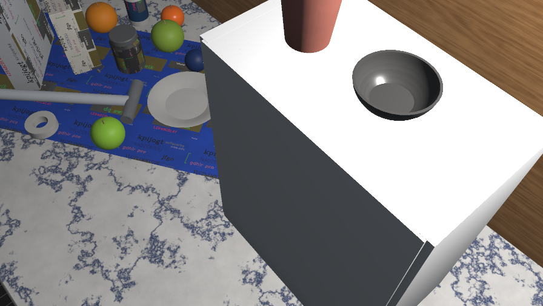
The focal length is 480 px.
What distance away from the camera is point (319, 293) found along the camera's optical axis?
2.400 ft

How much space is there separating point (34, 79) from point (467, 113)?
0.944m

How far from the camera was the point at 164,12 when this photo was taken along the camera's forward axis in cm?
120.9

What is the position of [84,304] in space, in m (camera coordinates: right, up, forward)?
(-0.319, -0.258, 0.827)

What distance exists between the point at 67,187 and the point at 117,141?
0.435 feet

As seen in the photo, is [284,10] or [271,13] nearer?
[284,10]

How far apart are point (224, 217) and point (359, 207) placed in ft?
1.569

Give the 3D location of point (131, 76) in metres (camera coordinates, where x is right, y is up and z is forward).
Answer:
(-0.330, 0.180, 1.145)

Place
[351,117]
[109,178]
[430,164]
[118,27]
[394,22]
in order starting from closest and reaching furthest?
1. [430,164]
2. [351,117]
3. [394,22]
4. [109,178]
5. [118,27]

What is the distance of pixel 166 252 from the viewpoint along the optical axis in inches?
34.85

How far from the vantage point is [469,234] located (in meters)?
0.588

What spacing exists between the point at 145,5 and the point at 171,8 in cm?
7.1

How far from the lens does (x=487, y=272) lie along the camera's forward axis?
0.870 m

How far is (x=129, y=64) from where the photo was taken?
1.119m

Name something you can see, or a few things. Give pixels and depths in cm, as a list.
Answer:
- bowl (396,84): 53.8 cm
- jar (126,48): 108.4 cm
- box (73,34): 106.5 cm

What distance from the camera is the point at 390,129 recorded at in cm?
50.5

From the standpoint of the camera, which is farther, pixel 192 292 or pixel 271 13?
pixel 192 292

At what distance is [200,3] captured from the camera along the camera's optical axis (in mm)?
1761
